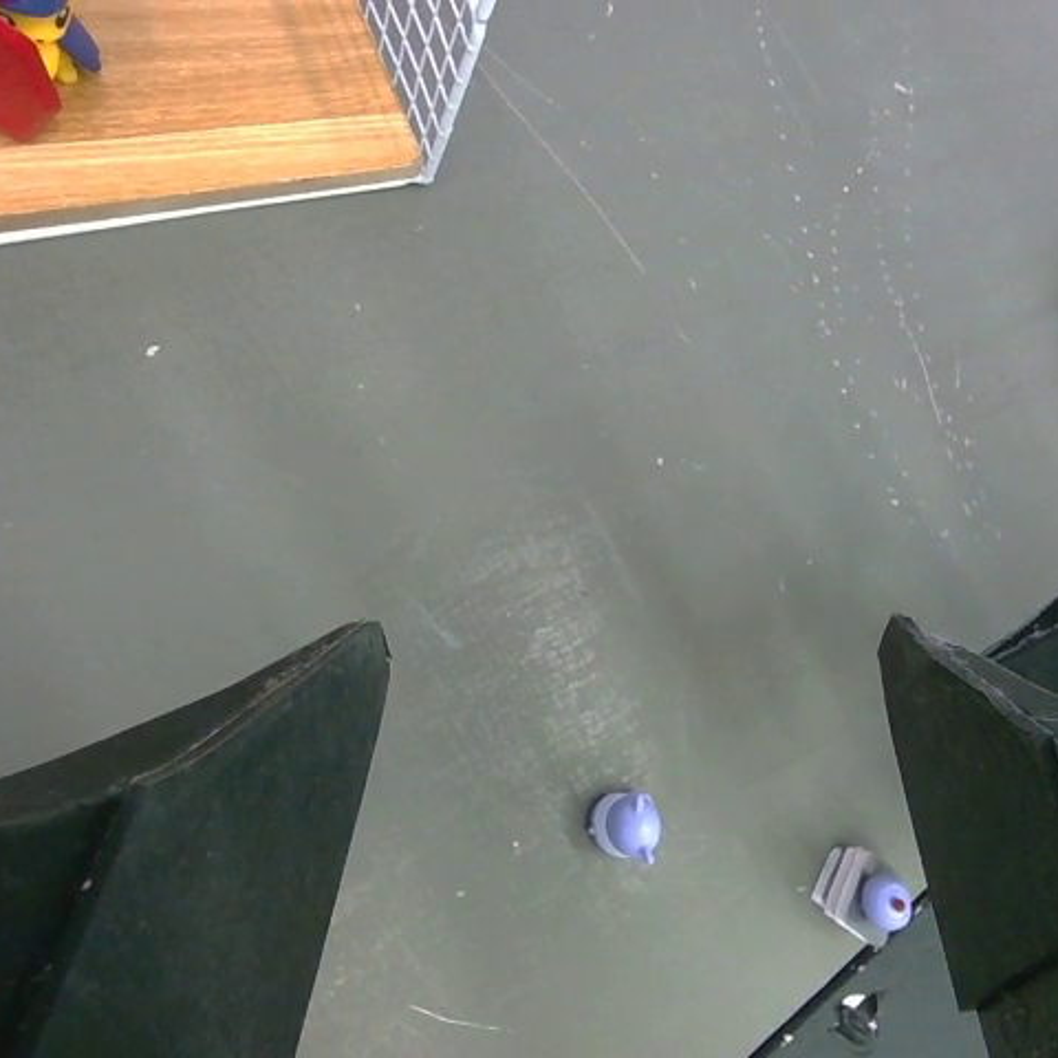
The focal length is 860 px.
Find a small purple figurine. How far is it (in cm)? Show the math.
Pixel: (624, 821)
Endpoints: (619, 858), (630, 791)
Size in the image = √((630 - 619)² + (858 - 791)²) = 68 px
Real size ≈ 2.0 cm
Depth = focal length × real size / size in the image = 860 × 2.0 / 68 = 25.3 cm
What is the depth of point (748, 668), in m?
0.316
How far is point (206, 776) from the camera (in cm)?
9.0
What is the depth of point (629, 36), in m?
0.360
